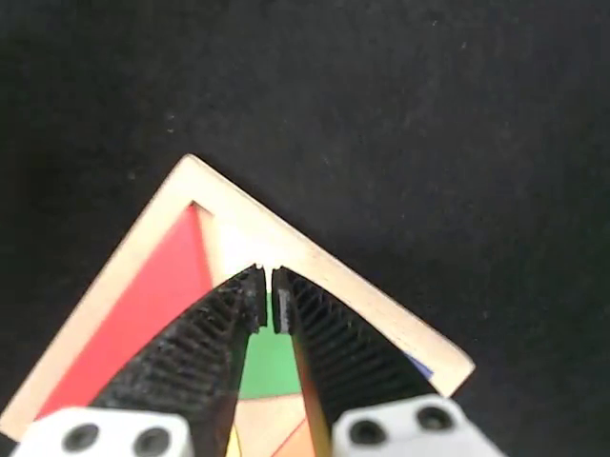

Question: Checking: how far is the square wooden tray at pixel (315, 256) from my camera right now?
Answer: About 5.9 inches

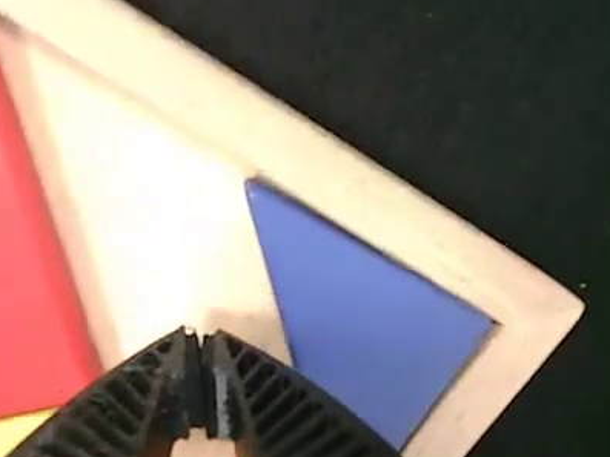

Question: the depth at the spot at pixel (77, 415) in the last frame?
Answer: About 3.9 inches

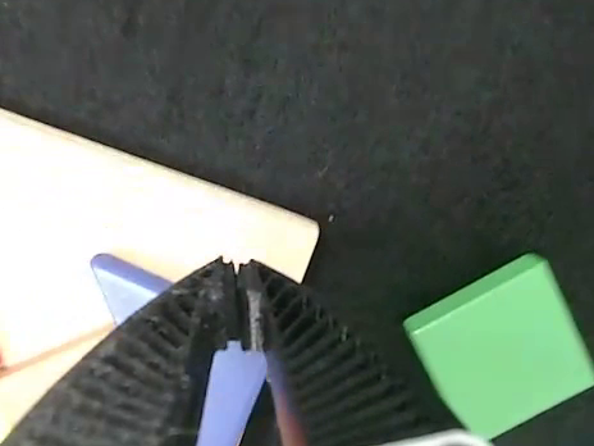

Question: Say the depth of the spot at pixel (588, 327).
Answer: About 5.9 inches

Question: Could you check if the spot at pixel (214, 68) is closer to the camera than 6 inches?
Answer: Yes

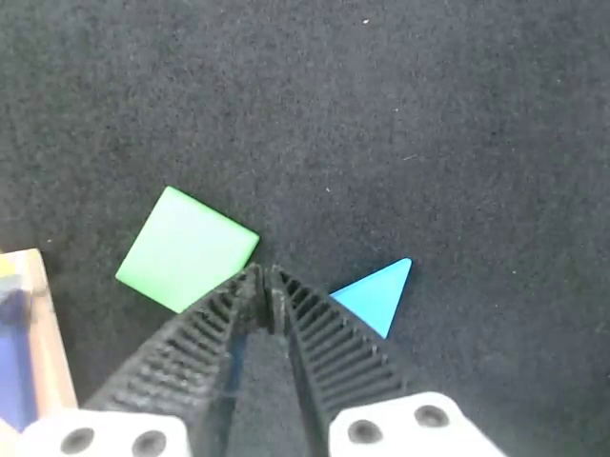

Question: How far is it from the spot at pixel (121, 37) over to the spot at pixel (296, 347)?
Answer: About 4.9 inches

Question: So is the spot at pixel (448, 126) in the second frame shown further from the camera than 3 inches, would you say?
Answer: Yes

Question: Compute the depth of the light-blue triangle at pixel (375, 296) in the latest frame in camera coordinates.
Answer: About 5.6 inches

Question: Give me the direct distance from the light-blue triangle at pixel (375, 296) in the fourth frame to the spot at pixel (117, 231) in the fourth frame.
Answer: About 3.6 inches

